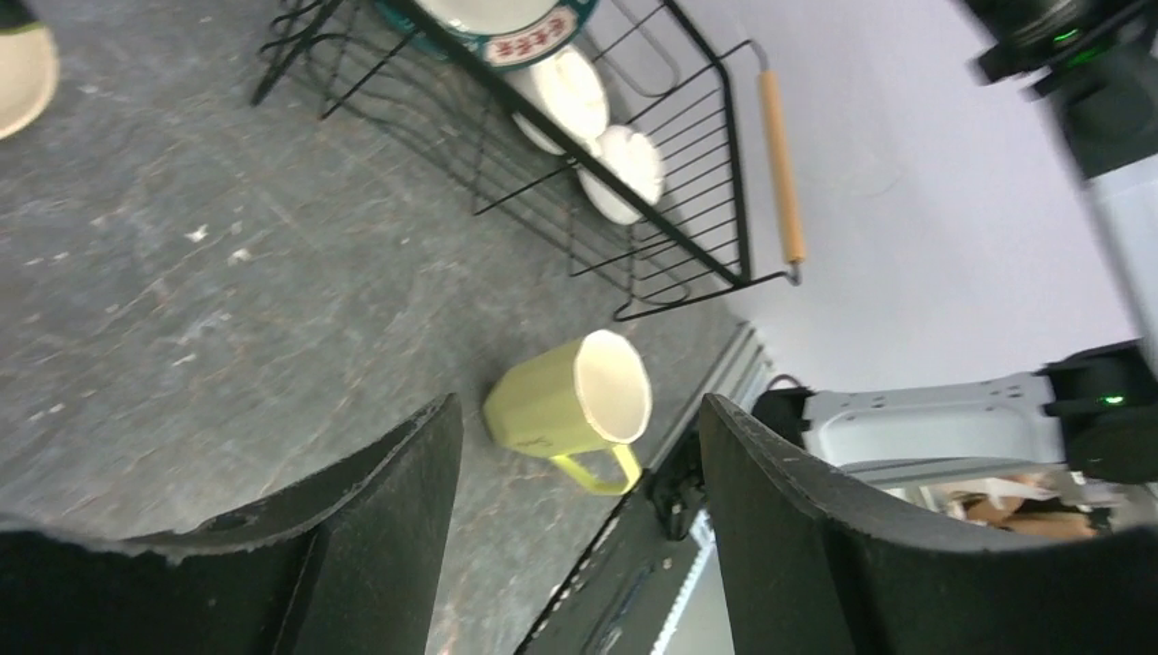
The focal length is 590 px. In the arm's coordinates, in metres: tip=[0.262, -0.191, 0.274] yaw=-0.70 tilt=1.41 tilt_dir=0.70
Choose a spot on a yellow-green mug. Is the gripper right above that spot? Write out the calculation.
Yellow-green mug: at (568, 401)
Spot straight below the gripper: (232, 517)
Offset right in the picture ~ 0.159 m
Offset up in the picture ~ 0.080 m
Picture right, in the arm's axes = (cos(yaw), sin(yaw)) = (cos(-0.70), sin(-0.70)) = (0.765, -0.644)
Picture up, in the arm's axes = (-sin(yaw), cos(yaw)) = (0.644, 0.765)
Move = offset right * picture right + offset up * picture up = 0.159 * (0.765, -0.644) + 0.080 * (0.644, 0.765) = (0.173, -0.041) m
Target = tip + move = (0.262, -0.191) + (0.173, -0.041) = (0.435, -0.232) m
Distance to move = sqrt(0.173**2 + (-0.041)**2) = 0.178 m
Lined up (within 0.02 m)? 0.178 >= 0.02, so no
